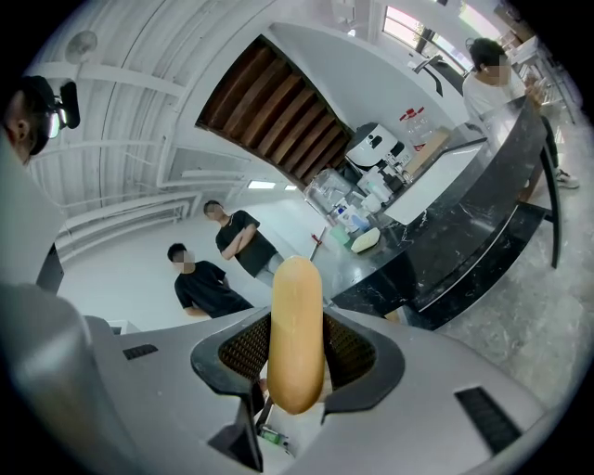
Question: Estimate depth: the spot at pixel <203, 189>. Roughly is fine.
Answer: 189 centimetres

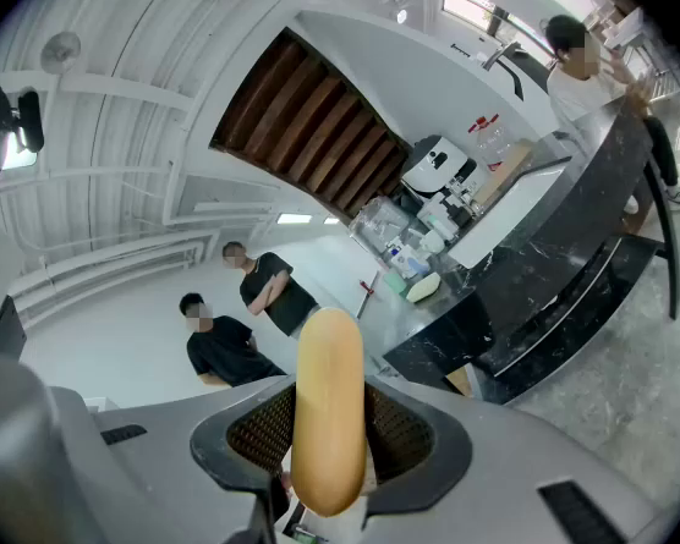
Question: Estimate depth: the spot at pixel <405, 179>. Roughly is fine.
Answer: 165 centimetres

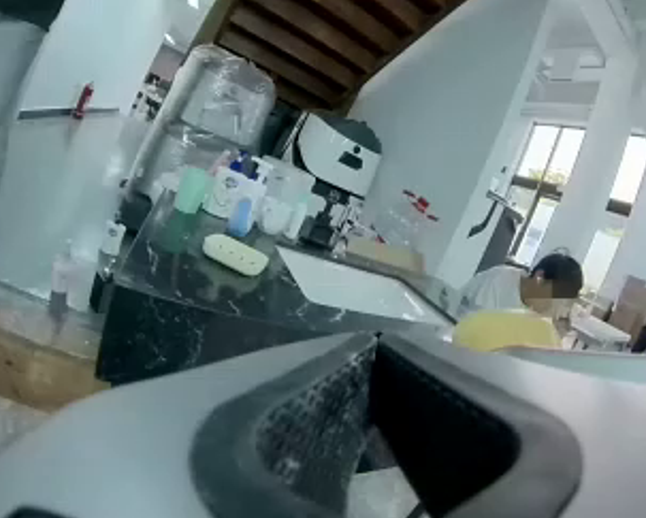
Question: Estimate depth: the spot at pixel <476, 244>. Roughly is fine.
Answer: 181 centimetres

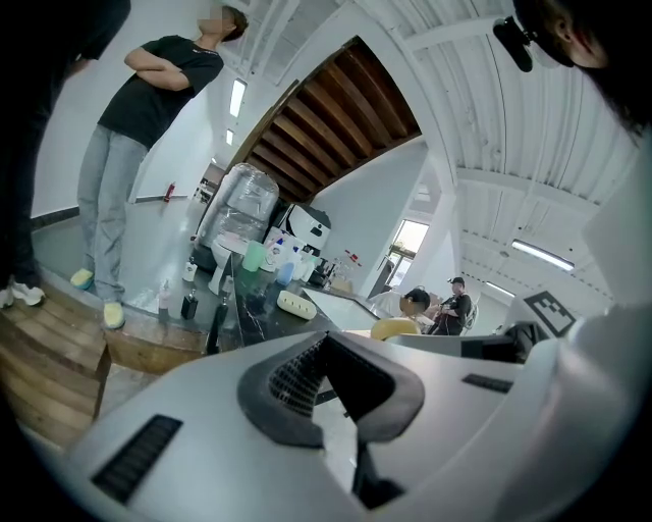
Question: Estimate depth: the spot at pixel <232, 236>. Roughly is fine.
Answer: 114 centimetres

